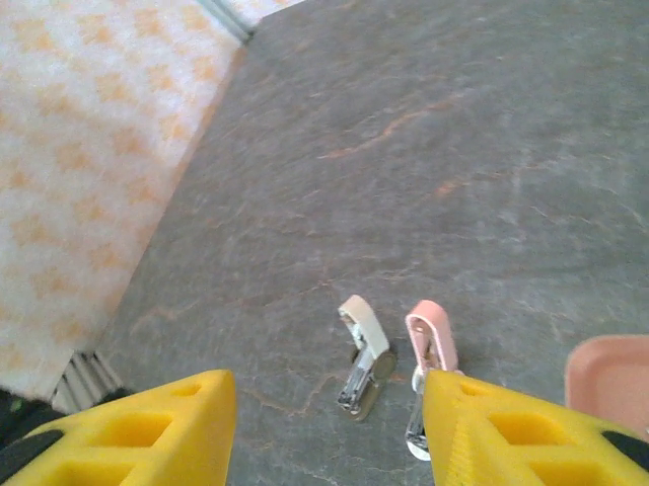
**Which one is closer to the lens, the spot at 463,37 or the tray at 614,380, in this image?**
the tray at 614,380

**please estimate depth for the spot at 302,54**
62.6 centimeters

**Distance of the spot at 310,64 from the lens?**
59.6 centimeters

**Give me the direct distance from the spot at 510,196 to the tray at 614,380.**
14.5 centimeters

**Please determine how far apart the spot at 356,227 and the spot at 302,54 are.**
36.5 centimeters

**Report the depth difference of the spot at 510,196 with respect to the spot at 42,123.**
-33.4 centimeters

